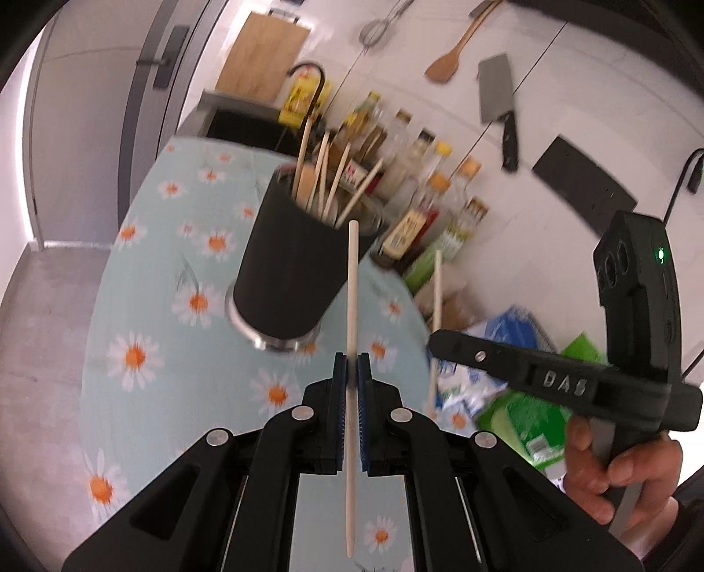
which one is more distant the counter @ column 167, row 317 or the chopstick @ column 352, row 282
The counter
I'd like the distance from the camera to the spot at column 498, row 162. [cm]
About 40.0 cm
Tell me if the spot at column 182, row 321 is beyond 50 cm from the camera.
No
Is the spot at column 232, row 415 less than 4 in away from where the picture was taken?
No
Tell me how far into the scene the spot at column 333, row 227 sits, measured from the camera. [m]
About 0.189 m
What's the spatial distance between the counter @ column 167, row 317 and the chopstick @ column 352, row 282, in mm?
About 222 mm
